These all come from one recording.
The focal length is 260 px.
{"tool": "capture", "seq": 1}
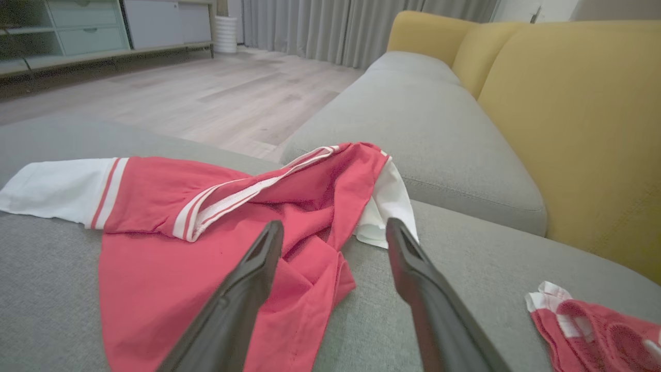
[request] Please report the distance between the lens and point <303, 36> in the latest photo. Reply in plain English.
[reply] Roughly 329.6 centimeters from the viewpoint.
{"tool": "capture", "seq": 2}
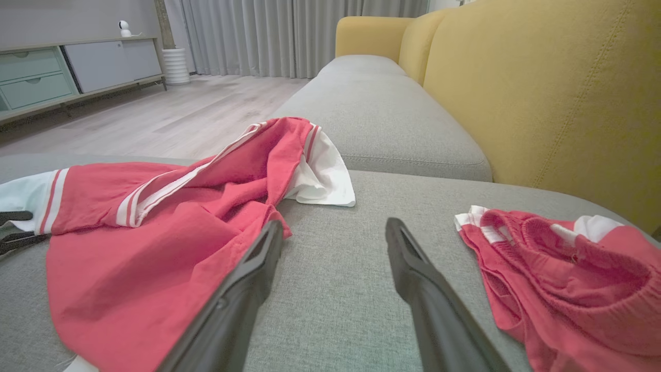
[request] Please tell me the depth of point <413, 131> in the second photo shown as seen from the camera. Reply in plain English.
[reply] Close to 56.2 centimeters.
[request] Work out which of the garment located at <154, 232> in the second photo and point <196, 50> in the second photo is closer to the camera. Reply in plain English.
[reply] It's the garment located at <154, 232> in the second photo.
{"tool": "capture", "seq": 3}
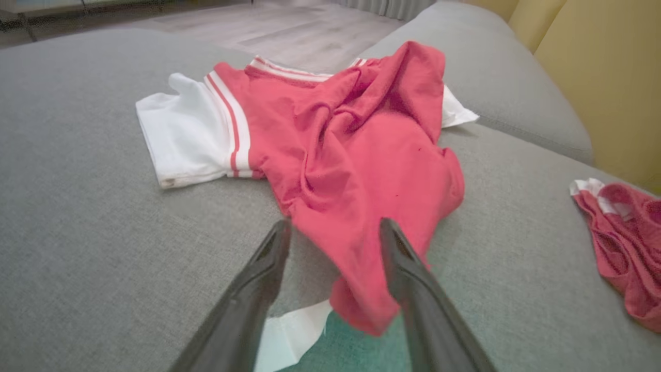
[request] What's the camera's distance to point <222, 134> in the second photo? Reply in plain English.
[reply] Roughly 156.0 centimeters.
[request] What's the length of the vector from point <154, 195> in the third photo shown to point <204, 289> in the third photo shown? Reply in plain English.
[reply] About 8.4 centimeters apart.
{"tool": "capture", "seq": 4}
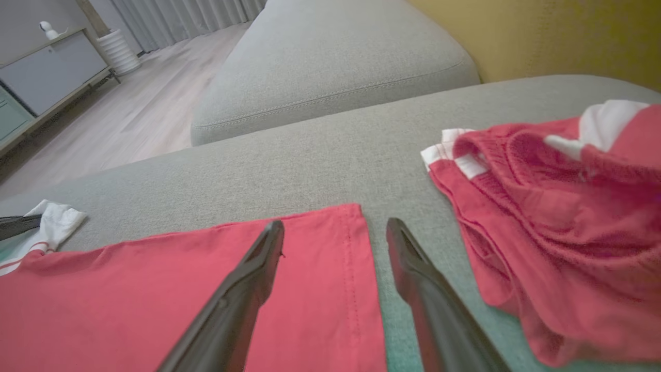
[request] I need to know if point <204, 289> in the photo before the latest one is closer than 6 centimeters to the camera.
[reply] No
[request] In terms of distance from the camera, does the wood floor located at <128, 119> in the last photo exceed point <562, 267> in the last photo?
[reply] Yes
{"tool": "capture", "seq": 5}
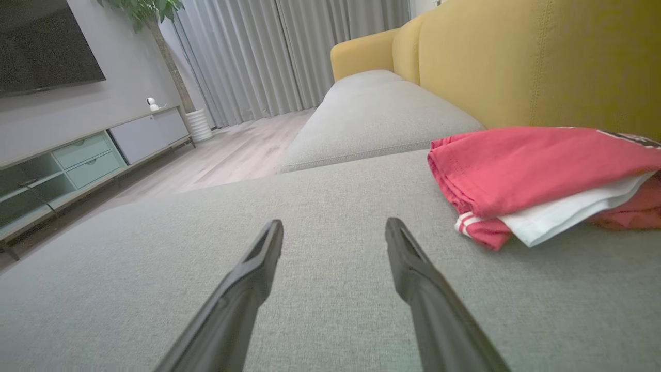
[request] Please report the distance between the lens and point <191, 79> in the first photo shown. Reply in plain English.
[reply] Maybe 193.8 centimeters.
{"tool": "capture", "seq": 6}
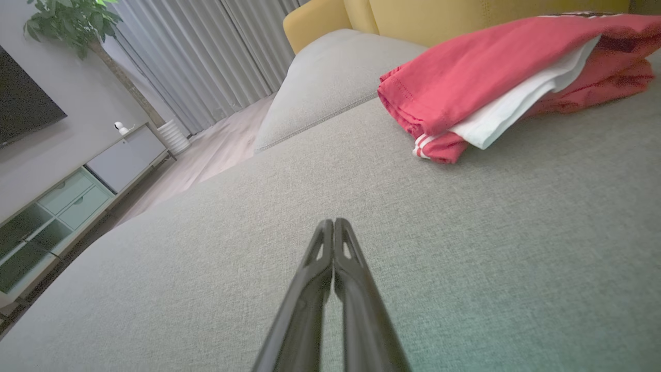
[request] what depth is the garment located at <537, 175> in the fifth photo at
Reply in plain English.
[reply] It's roughly 21.0 centimeters from the lens.
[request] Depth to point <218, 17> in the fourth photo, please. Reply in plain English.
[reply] Looks like 293.7 centimeters.
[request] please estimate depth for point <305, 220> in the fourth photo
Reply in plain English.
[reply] 17.8 centimeters, roughly.
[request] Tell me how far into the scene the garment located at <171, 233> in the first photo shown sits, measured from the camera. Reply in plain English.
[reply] That's 22.0 centimeters.
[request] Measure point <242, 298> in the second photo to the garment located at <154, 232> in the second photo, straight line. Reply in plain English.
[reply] Somewhere around 15.6 centimeters.
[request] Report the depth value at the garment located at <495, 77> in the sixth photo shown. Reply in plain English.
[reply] Somewhere near 19.0 centimeters.
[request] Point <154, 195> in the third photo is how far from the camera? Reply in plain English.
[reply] About 17.7 centimeters from the camera.
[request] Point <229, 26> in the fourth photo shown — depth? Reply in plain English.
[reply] Close to 299.0 centimeters.
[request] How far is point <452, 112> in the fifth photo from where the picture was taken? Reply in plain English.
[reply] Point <452, 112> in the fifth photo sits about 68.2 centimeters away.
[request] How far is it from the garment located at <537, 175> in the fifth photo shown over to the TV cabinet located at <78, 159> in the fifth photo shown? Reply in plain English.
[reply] That's roughly 251.9 centimeters.
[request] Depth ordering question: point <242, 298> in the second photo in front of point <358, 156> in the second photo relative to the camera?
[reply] Yes
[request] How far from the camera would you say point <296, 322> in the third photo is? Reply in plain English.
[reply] The depth is 13.6 centimeters.
